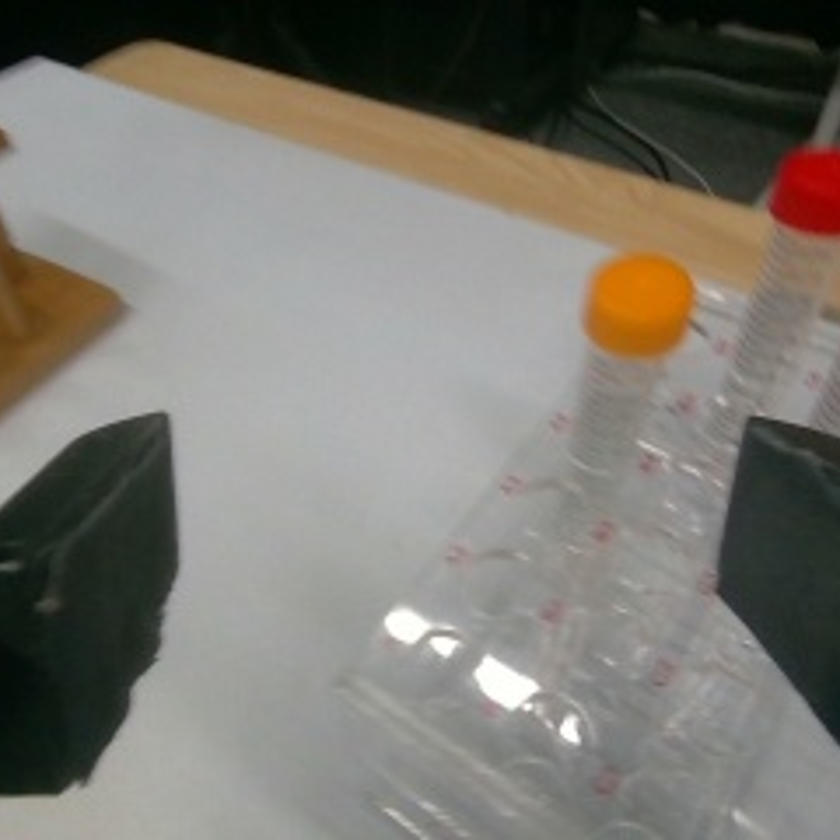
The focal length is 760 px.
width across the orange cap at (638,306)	2 centimeters.
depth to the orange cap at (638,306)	15 centimeters.
